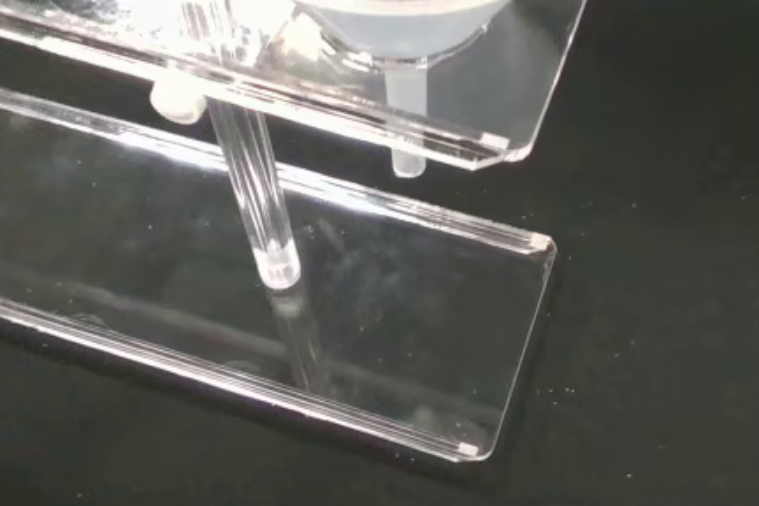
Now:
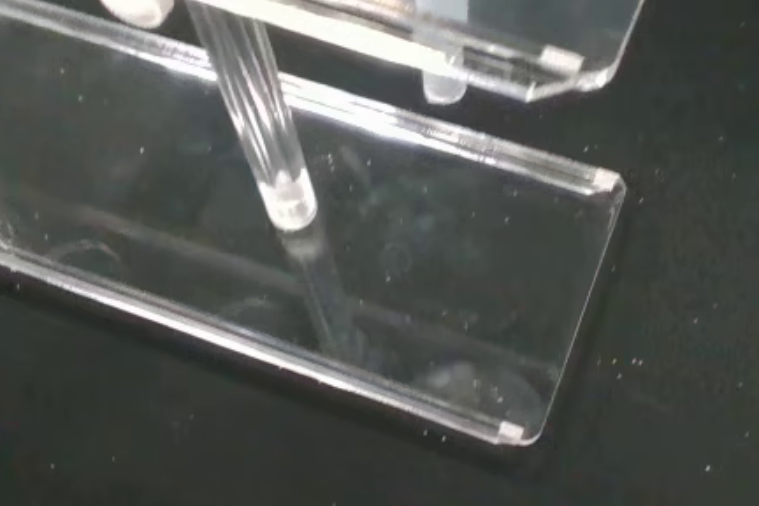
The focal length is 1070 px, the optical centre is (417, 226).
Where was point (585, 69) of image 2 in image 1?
[511, 147]
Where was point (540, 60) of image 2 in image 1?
[480, 142]
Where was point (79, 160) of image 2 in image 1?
[93, 236]
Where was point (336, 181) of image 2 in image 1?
[315, 248]
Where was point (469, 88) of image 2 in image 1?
[428, 163]
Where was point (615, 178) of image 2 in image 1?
[548, 240]
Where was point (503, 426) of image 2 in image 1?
[461, 446]
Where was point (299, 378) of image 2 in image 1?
[288, 413]
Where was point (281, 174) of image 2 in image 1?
[273, 242]
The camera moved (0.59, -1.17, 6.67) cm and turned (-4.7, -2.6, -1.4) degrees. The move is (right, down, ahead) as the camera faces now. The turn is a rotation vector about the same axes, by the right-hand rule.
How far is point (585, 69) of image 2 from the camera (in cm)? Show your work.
In image 1: (511, 147)
Lens distortion: small
Without the rotation = (511, 147) rotated by (4.7, 2.6, 1.4) degrees = (564, 60)
Parallax in x = 564 - 585 = -21 px
Pixels from centre = 564 - 417 = 147 px
Depth = (focal length * move right - pixels from centre * move ahead) / parallax = (1070 * 0.59 - 147 * 6.67) / (-21) = (631.3 - 980.49) / (-21) = -349.19 / (-21) = 16.6 cm
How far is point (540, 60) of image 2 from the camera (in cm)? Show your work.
In image 1: (480, 142)
Lens distortion: small
Without the rotation = (480, 142) rotated by (4.7, 2.6, 1.4) degrees = (533, 55)
Parallax in x = 533 - 540 = -7 px, too small to triangulate
Depth ≈ 16.5 cm
